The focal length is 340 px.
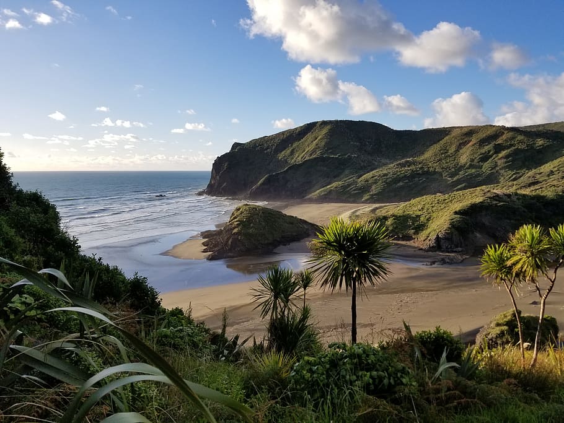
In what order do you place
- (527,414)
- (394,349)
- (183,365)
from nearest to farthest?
(527,414), (183,365), (394,349)

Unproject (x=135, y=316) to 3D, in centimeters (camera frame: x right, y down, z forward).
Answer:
(-289, 208, 679)

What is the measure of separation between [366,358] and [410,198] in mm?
62662

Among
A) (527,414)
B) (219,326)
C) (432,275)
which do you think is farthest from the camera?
(432,275)

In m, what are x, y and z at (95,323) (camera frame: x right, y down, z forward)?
(-0.91, 0.55, 1.67)

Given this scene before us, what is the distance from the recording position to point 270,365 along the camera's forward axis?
14.7 ft

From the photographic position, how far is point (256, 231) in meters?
28.6

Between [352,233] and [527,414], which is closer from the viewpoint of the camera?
[527,414]

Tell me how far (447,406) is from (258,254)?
2377 centimetres

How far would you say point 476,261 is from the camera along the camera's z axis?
962 inches

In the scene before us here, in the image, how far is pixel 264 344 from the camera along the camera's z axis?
31.6ft

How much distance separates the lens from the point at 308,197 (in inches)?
2945

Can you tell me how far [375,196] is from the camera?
65.3 meters

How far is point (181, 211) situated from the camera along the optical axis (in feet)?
180

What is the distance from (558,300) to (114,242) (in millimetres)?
31296

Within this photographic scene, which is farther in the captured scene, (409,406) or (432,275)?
(432,275)

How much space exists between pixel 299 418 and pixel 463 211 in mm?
32054

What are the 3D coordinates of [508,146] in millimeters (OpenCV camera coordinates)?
(46086, -13239, 69938)

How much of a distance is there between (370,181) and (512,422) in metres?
71.3

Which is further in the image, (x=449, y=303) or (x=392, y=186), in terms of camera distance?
(x=392, y=186)

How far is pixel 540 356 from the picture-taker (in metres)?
7.63

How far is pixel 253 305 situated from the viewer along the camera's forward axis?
1577 cm

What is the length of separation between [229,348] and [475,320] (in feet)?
36.1
